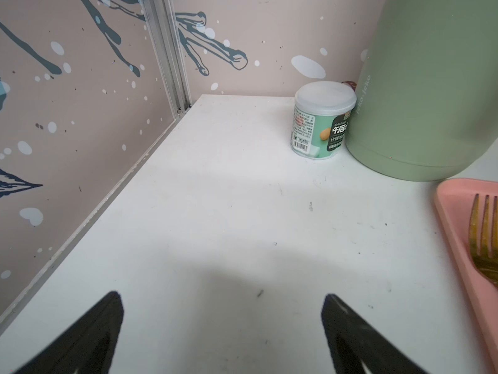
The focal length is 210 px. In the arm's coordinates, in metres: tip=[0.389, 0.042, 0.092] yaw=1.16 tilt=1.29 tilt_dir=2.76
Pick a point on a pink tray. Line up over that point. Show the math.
Pink tray: pixel (458, 190)
Where the gripper would land: (235, 346)
Error right in the picture: about 0.233 m
Error up in the picture: about 0.113 m
Picture right, in the arm's axes = (cos(yaw), sin(yaw)) = (cos(1.16), sin(1.16)) = (0.399, 0.917)
Picture up, in the arm's axes = (-sin(yaw), cos(yaw)) = (-0.917, 0.399)
Move = error right * picture right + error up * picture up = 0.233 * (0.399, 0.917) + 0.113 * (-0.917, 0.399) = (-0.011, 0.259) m
Target = tip + move = (0.389, 0.042) + (-0.011, 0.259) = (0.378, 0.301) m
Length of the move = sqrt((-0.011)^2 + 0.259^2) = 0.259 m
Lined up before moving (within 0.02 m)? 0.259 >= 0.02, so no
